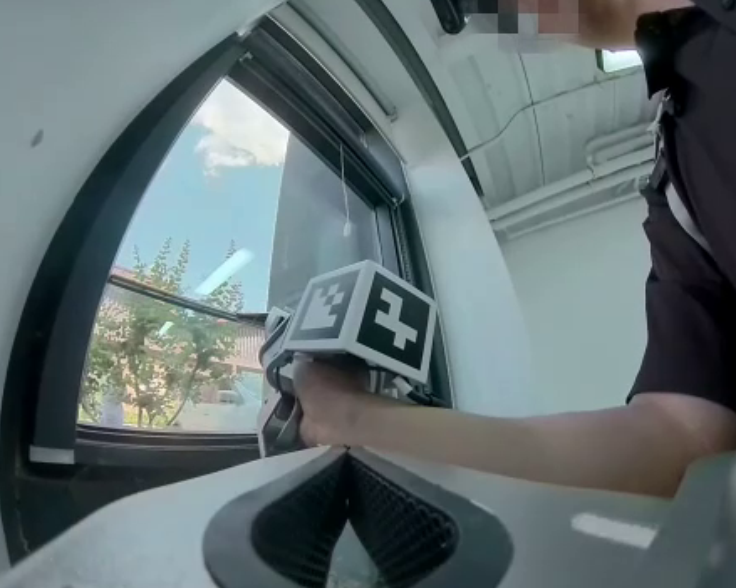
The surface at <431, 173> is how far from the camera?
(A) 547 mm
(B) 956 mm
B

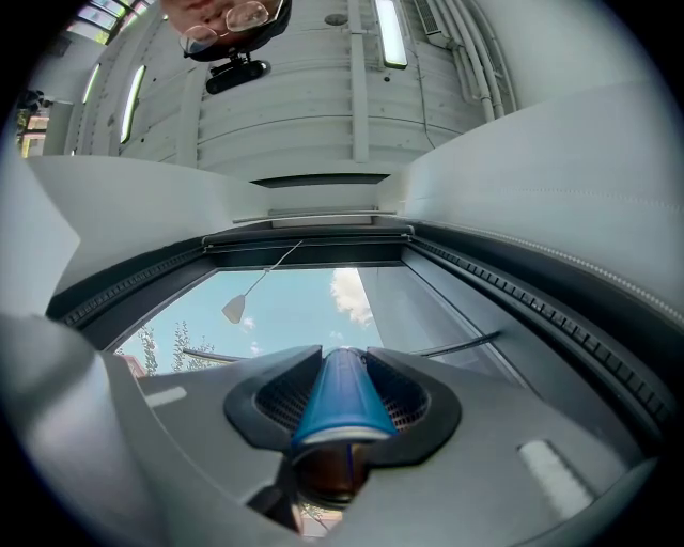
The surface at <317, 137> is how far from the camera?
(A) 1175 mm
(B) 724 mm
A

